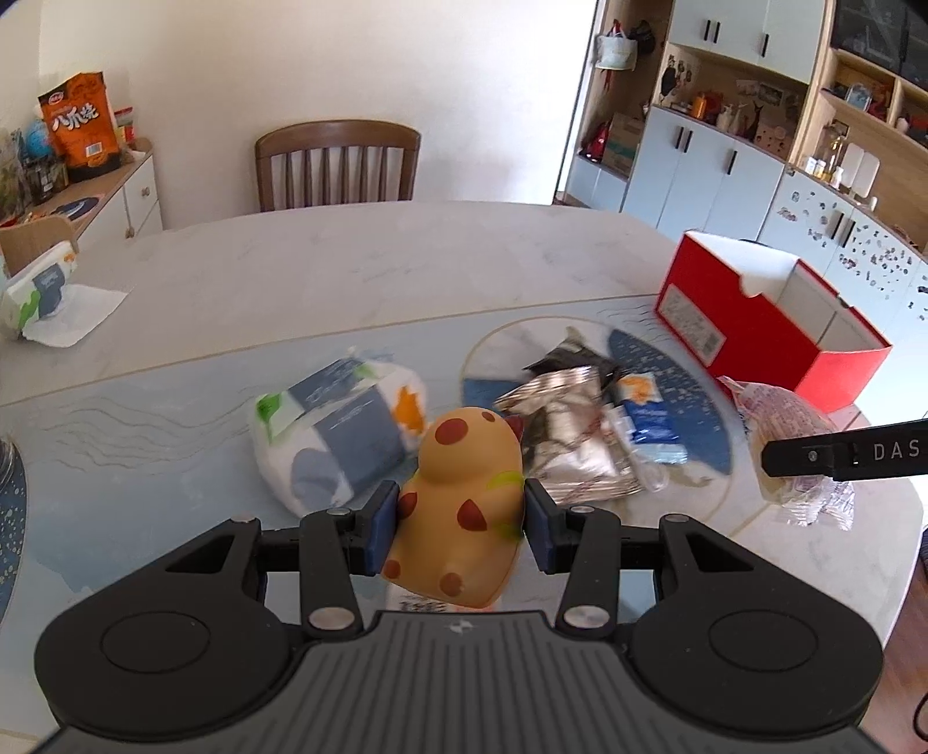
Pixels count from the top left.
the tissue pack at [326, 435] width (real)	7.2 cm
